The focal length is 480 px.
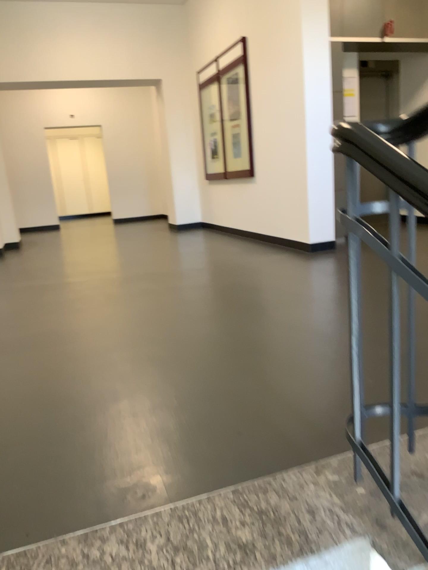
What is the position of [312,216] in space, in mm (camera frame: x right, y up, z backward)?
(991, 629, -4801)

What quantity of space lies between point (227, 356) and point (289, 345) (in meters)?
0.33

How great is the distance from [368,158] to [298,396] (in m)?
1.10

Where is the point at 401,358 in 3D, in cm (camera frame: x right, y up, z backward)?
(40, -17, -101)

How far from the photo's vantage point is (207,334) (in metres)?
2.71

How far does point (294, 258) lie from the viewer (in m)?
4.60

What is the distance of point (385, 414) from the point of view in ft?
4.06

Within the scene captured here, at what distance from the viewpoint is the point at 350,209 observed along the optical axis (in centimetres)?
112

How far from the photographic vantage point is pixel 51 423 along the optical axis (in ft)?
5.85

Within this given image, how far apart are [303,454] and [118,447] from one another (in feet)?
1.97

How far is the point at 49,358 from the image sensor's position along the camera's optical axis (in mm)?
2492

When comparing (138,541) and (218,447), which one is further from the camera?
(218,447)

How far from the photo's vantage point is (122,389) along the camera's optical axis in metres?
2.04

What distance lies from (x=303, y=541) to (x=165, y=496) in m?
0.39

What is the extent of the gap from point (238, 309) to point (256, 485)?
1.82 meters

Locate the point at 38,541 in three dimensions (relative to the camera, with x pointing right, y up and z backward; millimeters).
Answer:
(-436, -654, -1195)

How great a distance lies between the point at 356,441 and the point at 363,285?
403 mm

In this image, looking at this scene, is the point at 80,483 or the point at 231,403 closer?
the point at 80,483

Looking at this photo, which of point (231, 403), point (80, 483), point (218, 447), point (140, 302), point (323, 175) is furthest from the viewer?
point (323, 175)

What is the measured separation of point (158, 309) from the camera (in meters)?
3.27

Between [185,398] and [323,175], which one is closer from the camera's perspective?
[185,398]

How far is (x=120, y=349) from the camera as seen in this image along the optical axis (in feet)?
8.38

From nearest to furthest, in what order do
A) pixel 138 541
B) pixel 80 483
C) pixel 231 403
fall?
pixel 138 541
pixel 80 483
pixel 231 403
